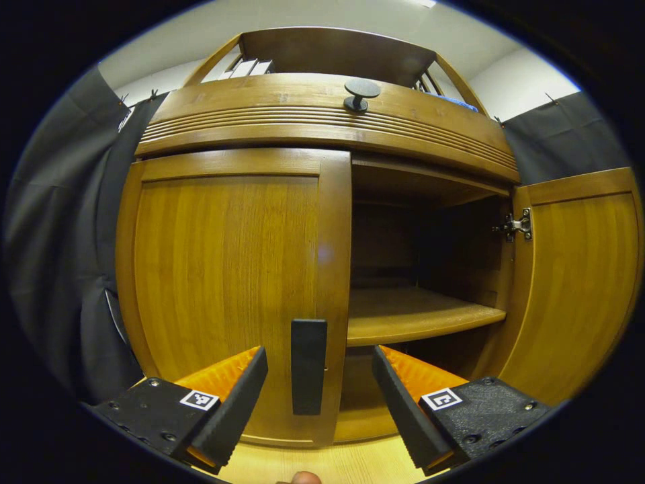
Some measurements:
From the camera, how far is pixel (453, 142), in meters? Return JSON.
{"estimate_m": 0.217}

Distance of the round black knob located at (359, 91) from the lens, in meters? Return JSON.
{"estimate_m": 0.174}

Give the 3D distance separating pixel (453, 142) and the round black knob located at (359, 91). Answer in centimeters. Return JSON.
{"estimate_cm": 14.4}

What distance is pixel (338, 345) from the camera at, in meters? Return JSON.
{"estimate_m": 0.200}

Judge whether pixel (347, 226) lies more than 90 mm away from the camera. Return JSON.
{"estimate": true}

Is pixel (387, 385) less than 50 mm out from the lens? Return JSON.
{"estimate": false}

